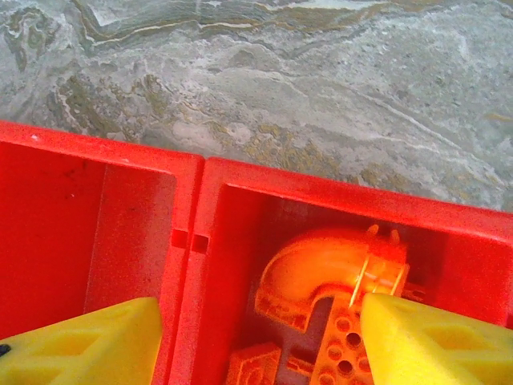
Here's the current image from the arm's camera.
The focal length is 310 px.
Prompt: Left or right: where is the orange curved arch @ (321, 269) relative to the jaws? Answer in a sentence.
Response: To bring the tool in line with the orange curved arch @ (321, 269), nudge it right.

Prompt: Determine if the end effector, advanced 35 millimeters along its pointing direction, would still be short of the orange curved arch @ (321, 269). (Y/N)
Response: Y

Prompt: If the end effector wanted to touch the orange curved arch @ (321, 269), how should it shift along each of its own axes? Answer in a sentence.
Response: The fingertips will meet the orange curved arch @ (321, 269) after a gripper-frame move of 32 millimeters right, 33 millimeters down and 60 millimeters forward.

